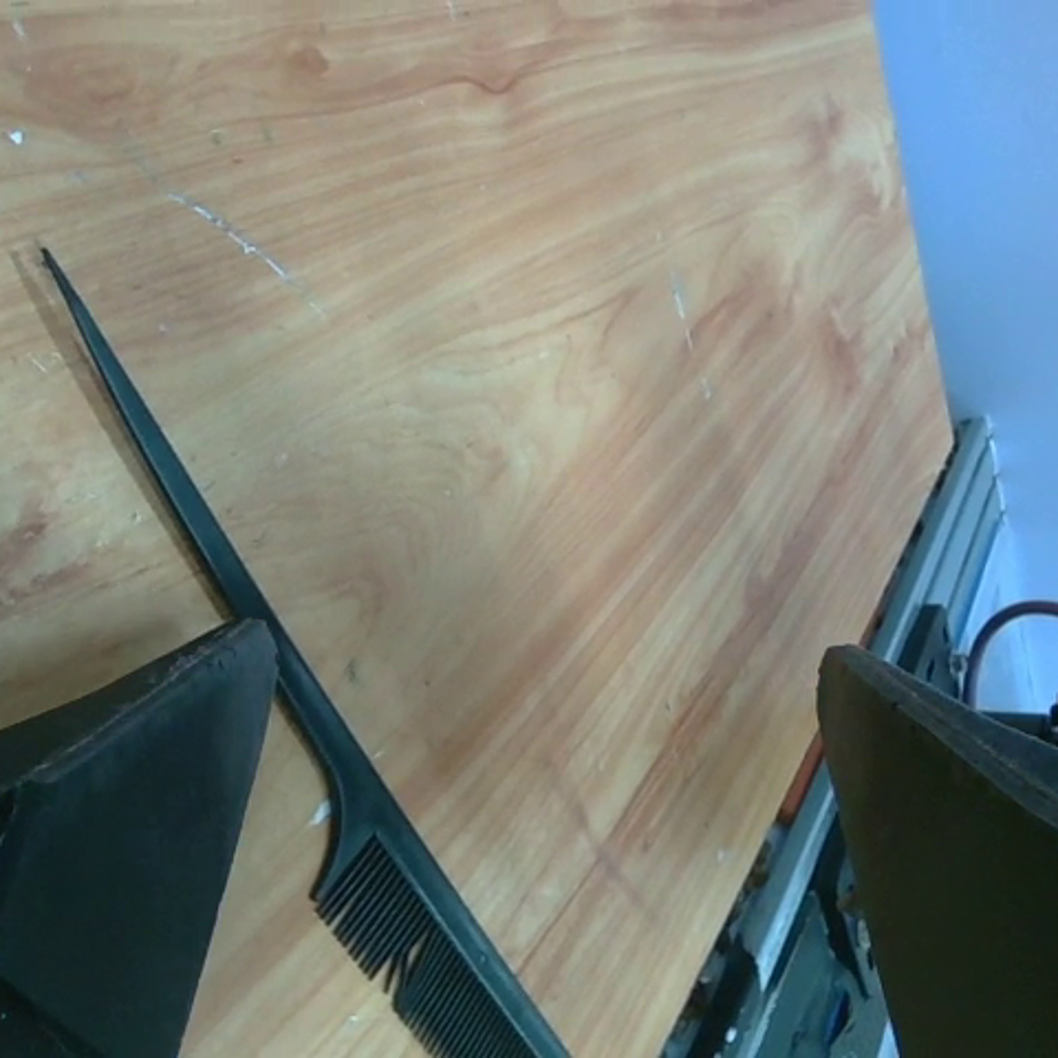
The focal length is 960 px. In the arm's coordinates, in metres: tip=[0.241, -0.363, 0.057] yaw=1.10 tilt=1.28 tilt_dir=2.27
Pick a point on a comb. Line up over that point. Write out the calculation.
Comb: at (391, 904)
Going straight down, the gripper lands at: (335, 665)
Error right in the image ≈ 0.020 m
Error up in the image ≈ -0.046 m
Image right, in the arm's axes = (cos(yaw), sin(yaw)) = (cos(1.10), sin(1.10)) = (0.454, 0.891)
Image up, in the arm's axes = (-sin(yaw), cos(yaw)) = (-0.891, 0.454)
Move = error right × image right + error up × image up = 0.020 × (0.454, 0.891) + (-0.046) × (-0.891, 0.454) = (0.050, -0.003) m
New position = tip + move = (0.241, -0.363) + (0.050, -0.003) = (0.291, -0.366) m
Distance to move = √(0.050² + (-0.003)²) = 0.050 m
Lined up already (within 0.02 m)? 0.050 ≥ 0.02, so no
